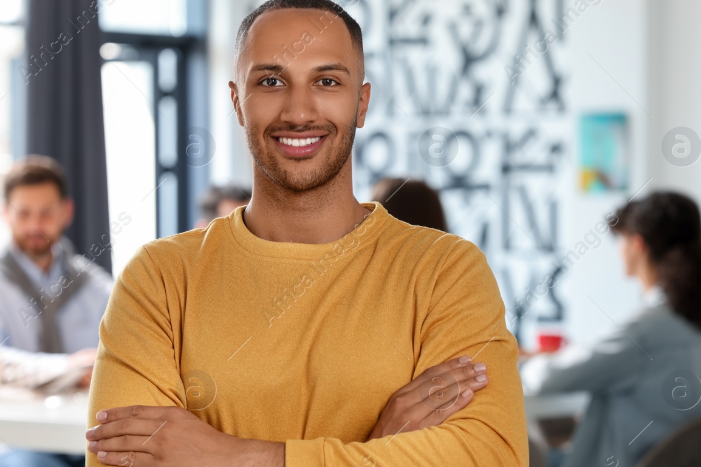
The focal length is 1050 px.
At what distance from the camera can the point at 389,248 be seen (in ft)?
4.96

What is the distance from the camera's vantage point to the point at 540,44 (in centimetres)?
606

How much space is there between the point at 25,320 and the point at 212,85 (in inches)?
138

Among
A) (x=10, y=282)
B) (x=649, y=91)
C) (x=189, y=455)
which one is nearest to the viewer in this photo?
(x=189, y=455)

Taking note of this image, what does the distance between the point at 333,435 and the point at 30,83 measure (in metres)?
5.03

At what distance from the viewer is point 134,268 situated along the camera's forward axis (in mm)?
1506

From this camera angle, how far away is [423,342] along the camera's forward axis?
1467 mm

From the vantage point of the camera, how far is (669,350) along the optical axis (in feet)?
10.9

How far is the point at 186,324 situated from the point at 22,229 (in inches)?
106

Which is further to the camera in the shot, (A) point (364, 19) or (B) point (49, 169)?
(A) point (364, 19)

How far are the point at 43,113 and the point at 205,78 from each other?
1.45 meters

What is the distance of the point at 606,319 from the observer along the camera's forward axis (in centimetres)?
582

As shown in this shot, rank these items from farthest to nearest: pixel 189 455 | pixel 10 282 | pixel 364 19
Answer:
pixel 364 19 → pixel 10 282 → pixel 189 455

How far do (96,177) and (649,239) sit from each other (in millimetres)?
3767

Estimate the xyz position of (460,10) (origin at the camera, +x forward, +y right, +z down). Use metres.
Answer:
(6.35, 0.66, -1.34)

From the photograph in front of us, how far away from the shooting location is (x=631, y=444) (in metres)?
3.29

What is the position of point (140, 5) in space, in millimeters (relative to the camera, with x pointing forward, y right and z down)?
(6885, -1380, -1496)

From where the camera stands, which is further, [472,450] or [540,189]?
[540,189]

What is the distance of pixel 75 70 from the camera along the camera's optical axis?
6.18 metres

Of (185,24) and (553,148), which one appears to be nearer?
(553,148)

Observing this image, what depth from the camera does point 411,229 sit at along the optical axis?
1552 mm

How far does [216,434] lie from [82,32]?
5.23m

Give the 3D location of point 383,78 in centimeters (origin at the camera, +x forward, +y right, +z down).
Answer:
(663, 21, -98)
